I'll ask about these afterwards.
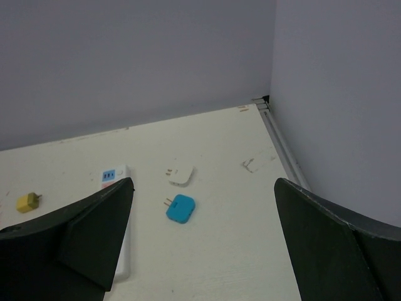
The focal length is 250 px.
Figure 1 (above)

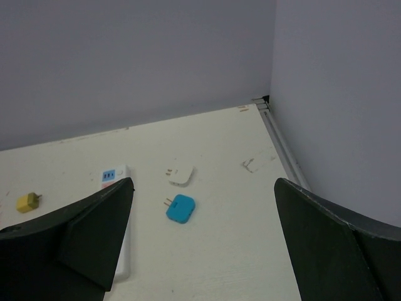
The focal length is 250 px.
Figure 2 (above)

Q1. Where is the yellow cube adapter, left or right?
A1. left

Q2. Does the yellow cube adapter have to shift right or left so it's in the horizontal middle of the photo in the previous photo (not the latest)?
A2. right

